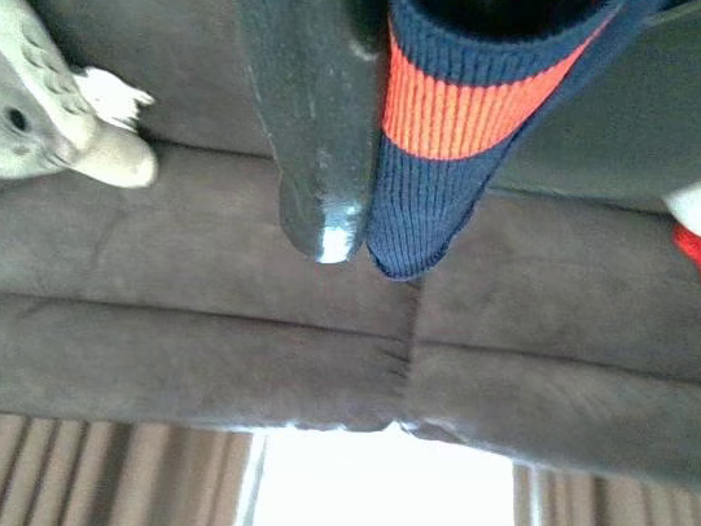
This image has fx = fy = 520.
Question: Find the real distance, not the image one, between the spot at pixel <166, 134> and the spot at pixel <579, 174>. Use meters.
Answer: approximately 0.705m

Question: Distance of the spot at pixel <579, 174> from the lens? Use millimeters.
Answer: approximately 388mm

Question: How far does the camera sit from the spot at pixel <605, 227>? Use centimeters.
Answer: approximately 90.6cm

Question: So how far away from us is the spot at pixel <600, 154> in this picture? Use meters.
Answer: approximately 0.383m

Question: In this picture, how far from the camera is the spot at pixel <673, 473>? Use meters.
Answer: approximately 0.922m

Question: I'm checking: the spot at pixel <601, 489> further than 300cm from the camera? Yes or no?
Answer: no

